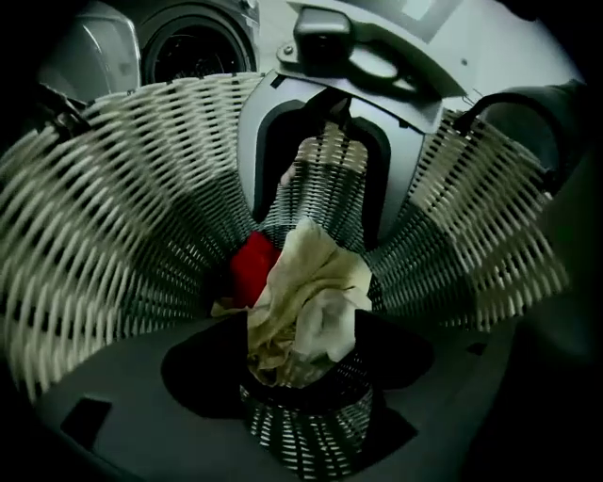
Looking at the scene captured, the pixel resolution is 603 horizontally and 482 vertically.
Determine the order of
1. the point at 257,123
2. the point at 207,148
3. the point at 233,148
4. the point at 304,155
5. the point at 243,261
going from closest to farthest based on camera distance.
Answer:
the point at 257,123 → the point at 207,148 → the point at 233,148 → the point at 304,155 → the point at 243,261

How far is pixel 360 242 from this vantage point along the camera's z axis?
25.8cm

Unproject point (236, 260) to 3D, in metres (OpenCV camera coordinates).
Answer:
(-0.124, 0.035, 0.250)

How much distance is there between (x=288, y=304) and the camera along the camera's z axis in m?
0.233

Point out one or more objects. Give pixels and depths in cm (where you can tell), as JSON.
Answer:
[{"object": "red garment", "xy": [252, 268], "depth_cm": 24.7}, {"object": "crumpled cream cloth", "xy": [306, 301]}]

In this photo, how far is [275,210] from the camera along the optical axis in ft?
0.936

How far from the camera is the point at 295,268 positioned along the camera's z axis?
0.241 meters

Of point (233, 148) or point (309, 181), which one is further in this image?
point (309, 181)

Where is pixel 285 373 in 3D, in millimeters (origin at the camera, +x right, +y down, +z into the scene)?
(-29, 230, 195)

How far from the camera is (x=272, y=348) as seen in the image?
8.33 inches

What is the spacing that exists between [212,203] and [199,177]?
0.047 meters

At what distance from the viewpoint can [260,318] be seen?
8.58 inches

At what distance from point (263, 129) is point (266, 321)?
0.848 ft

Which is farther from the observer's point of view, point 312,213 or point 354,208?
point 312,213

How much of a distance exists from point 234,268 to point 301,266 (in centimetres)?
12.6

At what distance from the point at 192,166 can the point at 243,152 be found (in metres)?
0.098

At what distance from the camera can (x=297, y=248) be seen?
24.6 centimetres

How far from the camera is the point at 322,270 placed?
0.254 m
